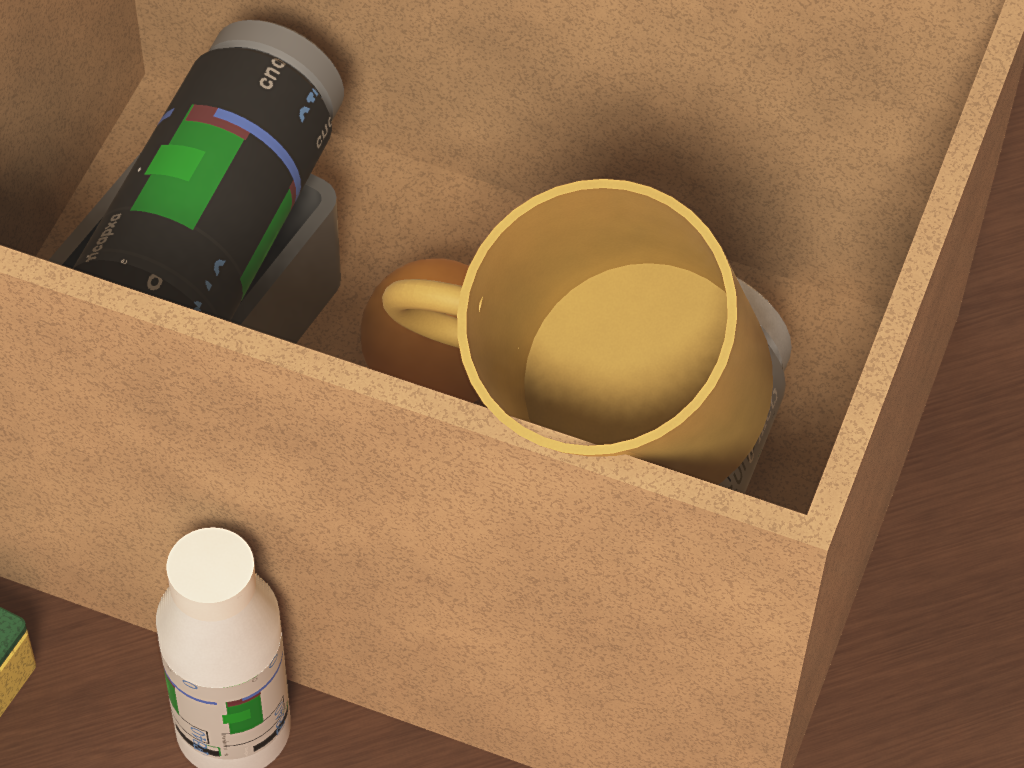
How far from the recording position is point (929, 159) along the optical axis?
109.5 cm

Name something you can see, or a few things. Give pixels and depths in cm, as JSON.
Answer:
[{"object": "bottle", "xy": [223, 654], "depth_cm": 98.6}]

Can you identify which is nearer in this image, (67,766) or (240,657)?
(240,657)

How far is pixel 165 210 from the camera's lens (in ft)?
3.47

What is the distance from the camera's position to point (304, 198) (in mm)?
1151

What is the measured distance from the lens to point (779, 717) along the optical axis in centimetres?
96.1

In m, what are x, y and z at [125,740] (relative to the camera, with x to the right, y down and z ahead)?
(-0.146, 0.135, 1.068)

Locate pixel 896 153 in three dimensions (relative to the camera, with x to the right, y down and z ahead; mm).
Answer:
(150, -90, 1099)

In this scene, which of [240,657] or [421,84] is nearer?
[240,657]

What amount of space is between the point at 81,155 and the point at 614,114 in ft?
0.76

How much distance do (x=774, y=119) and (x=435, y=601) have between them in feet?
0.83

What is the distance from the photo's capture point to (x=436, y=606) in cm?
99.0

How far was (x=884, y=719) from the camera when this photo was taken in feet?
3.54

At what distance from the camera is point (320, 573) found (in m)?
1.00

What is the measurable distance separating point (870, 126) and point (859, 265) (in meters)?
0.09

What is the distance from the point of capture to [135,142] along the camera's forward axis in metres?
1.22

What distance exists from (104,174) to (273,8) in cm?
10.9

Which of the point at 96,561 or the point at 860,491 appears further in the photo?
the point at 96,561
